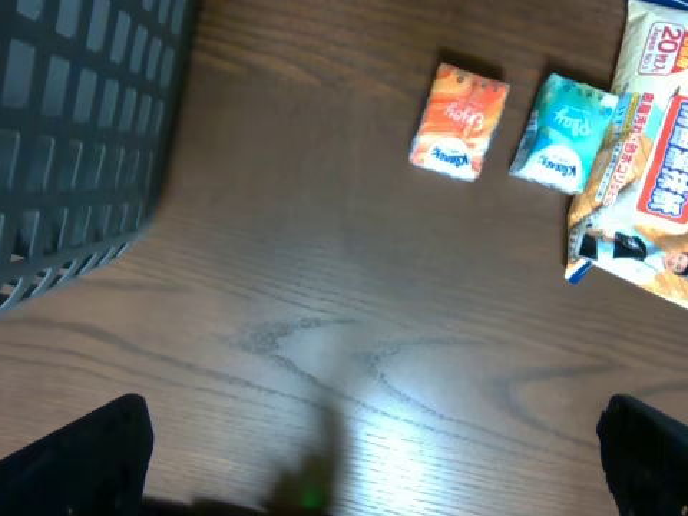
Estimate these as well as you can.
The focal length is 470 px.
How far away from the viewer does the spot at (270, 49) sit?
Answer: 36.5 cm.
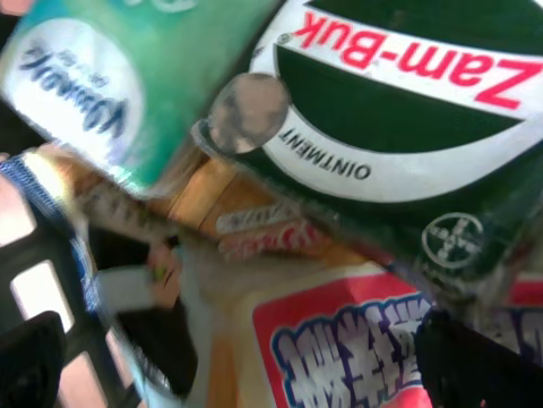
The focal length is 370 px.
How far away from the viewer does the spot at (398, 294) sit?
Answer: 9.6 cm.
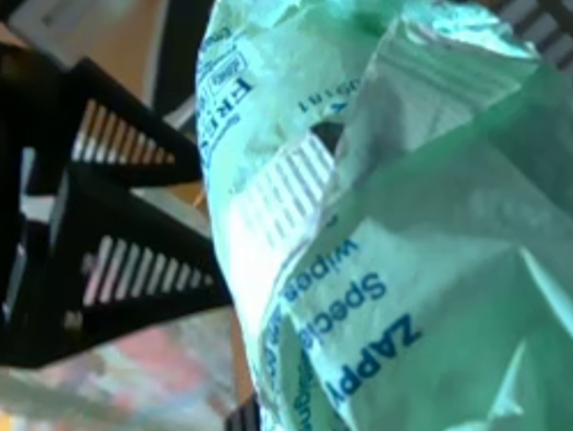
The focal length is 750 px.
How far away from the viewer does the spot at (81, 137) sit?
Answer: 33.3 cm.
